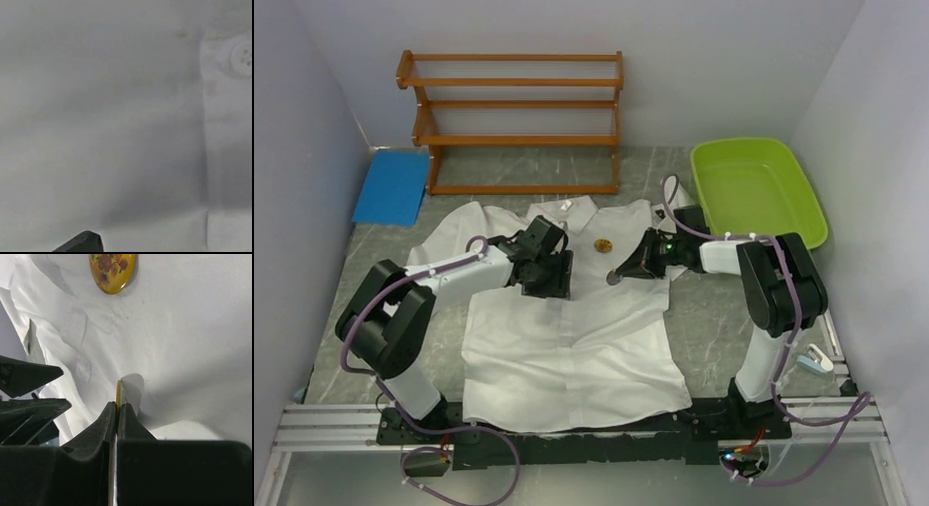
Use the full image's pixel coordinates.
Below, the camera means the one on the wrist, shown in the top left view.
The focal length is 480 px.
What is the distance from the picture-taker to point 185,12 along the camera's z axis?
0.15m

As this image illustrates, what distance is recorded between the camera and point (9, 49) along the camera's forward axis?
5.78 inches

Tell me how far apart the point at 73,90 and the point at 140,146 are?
2.8 centimetres

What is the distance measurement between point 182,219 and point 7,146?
0.213 ft

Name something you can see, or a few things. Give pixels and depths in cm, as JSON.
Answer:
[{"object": "placket", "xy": [246, 138], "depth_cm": 16.4}]

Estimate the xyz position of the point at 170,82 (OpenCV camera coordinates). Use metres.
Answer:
(0.015, -0.014, 0.155)

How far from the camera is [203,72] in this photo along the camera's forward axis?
0.508ft

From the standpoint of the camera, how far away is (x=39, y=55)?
149 mm

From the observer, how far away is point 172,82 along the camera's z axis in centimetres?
15.5

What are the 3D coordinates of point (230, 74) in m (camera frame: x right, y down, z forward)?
(0.034, -0.017, 0.156)

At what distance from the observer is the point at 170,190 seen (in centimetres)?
16.8

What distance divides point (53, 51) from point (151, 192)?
5.7cm

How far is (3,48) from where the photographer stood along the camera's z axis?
0.15 m

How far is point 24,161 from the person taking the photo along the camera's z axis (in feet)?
0.52
